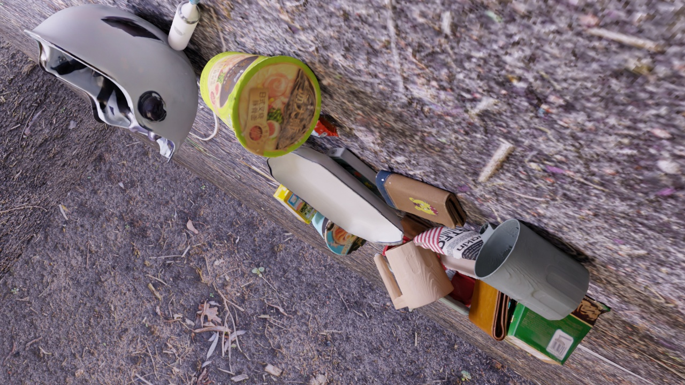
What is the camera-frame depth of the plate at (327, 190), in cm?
80.2
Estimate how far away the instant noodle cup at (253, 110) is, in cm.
56.9
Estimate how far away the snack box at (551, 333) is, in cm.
73.7
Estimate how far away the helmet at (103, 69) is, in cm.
72.6
